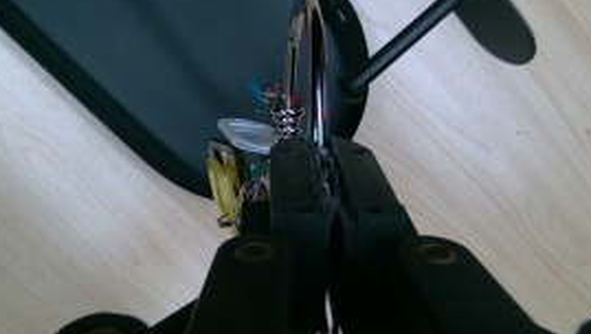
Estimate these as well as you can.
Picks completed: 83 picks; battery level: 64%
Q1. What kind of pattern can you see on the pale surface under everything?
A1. It has a light wood-grain pattern.

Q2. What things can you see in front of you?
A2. I can see a shiny curved metal item with small colourful pieces beside it, a dark flat object with a raised rim, a thin black rod and a pale wood-look surface.

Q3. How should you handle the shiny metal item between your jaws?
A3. Grip it gently but firmly so that it doesn't slip out or get scratched.

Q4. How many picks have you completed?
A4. 83 picks

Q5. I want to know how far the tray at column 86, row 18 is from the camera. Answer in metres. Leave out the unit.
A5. 0.288

